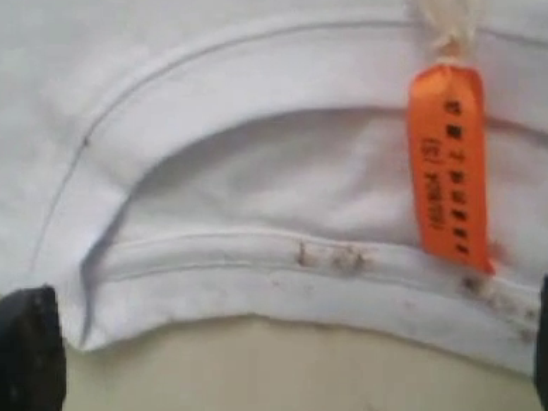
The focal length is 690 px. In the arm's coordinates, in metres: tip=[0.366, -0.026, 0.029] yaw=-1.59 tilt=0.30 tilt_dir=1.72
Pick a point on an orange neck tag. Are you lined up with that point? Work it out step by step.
Orange neck tag: at (451, 168)
Spot straight below the gripper: (350, 217)
Gap right in the picture ≈ 0.022 m
Gap up in the picture ≈ 0.021 m
Picture right, in the arm's axes = (cos(yaw), sin(yaw)) = (cos(-1.59), sin(-1.59)) = (-0.019, -1.000)
Picture up, in the arm's axes = (-sin(yaw), cos(yaw)) = (1.000, -0.019)
Move = gap right × picture right + gap up × picture up = 0.022 × (-0.019, -1.000) + 0.021 × (1.000, -0.019) = (0.021, -0.022) m
Target = tip + move = (0.366, -0.026) + (0.021, -0.022) = (0.387, -0.048) m
Distance to move = √(0.021² + (-0.022)²) = 0.030 m
Lined up (within 0.02 m)? 0.030 ≥ 0.02, so no
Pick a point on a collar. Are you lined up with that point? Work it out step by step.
Collar: at (266, 263)
Spot straight below the gripper: (350, 217)
Gap right in the picture ≈ -0.021 m
Gap up in the picture ≈ -0.016 m
Picture right, in the arm's axes = (cos(yaw), sin(yaw)) = (cos(-1.59), sin(-1.59)) = (-0.019, -1.000)
Picture up, in the arm's axes = (-sin(yaw), cos(yaw)) = (1.000, -0.019)
Move = gap right × picture right + gap up × picture up = -0.021 × (-0.019, -1.000) + (-0.016) × (1.000, -0.019) = (-0.016, 0.021) m
Target = tip + move = (0.366, -0.026) + (-0.016, 0.021) = (0.350, -0.005) m
Distance to move = √((-0.016)² + 0.021²) = 0.026 m
Lined up (within 0.02 m)? 0.026 ≥ 0.02, so no
